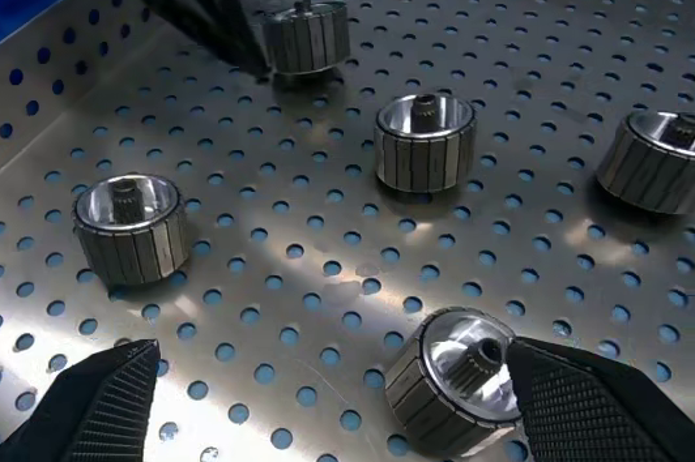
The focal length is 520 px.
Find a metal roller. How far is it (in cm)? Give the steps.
Position in the image: (648, 169)
Endpoints: (647, 112), (647, 209)
Size in the image = 209 - 112 = 97 px
Real size ~ 3.9 cm
Distance from the camera = focal length * real size / size in the image = 520 * 3.9 / 97 = 20.9 cm
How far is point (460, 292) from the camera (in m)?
0.19
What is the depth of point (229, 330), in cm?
18.6
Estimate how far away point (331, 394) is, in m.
0.17
